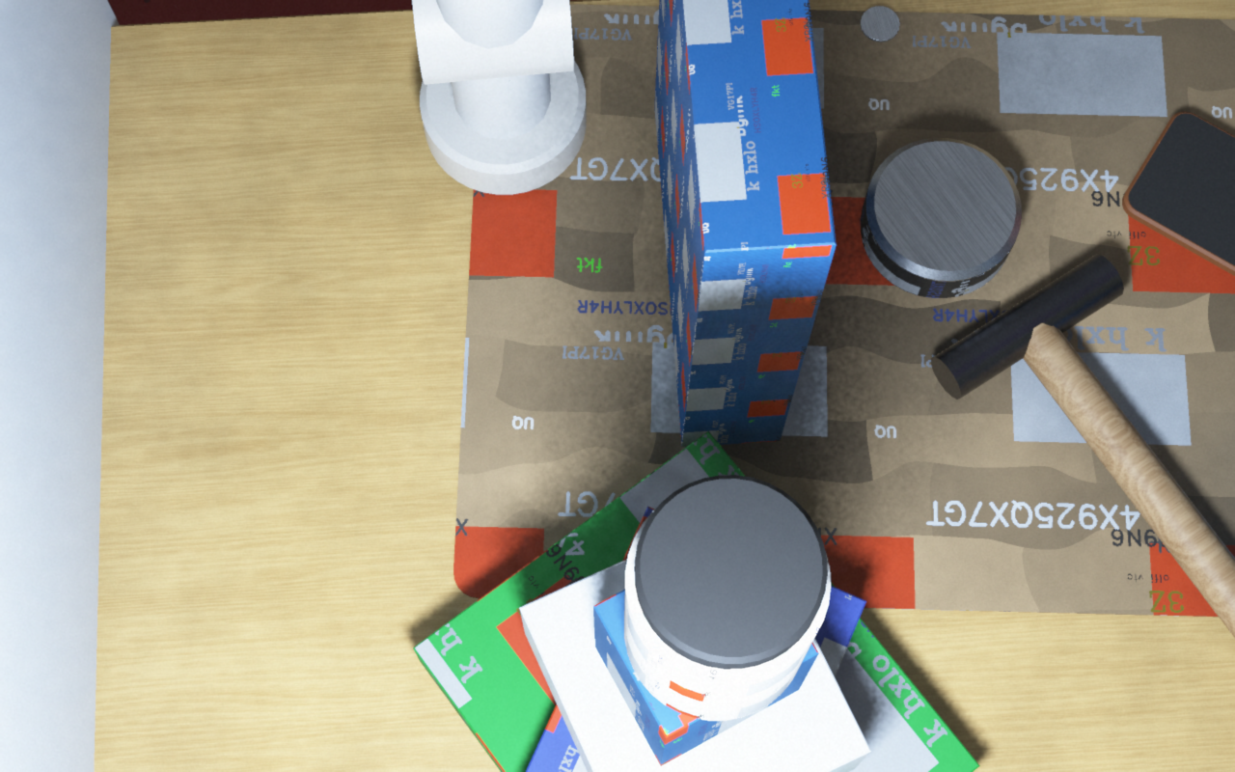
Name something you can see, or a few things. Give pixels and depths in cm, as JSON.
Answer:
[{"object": "box", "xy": [741, 207], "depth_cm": 78.9}, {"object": "jar", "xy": [724, 596], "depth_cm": 67.8}]

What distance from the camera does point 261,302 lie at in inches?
42.19

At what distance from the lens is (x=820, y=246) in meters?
0.786

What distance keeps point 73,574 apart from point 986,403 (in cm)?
48.8

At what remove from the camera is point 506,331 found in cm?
106.6

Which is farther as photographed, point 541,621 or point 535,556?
point 535,556

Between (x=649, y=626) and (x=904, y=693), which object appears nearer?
(x=649, y=626)

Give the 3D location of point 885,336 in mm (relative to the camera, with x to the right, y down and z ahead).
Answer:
(147, -27, 1066)

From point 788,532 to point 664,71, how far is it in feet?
1.224

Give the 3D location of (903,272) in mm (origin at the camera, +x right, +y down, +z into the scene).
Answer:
(155, -61, 1050)

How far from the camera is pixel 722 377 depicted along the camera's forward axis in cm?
93.7

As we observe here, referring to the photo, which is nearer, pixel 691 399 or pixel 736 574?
pixel 736 574

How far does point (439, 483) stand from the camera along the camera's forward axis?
103.9cm

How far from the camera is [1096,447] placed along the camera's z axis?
1028 mm

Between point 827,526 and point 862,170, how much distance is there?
20.9cm

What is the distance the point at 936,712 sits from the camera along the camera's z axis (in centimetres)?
96.2

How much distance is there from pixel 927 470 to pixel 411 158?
1.110ft

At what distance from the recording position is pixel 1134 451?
101.8 centimetres
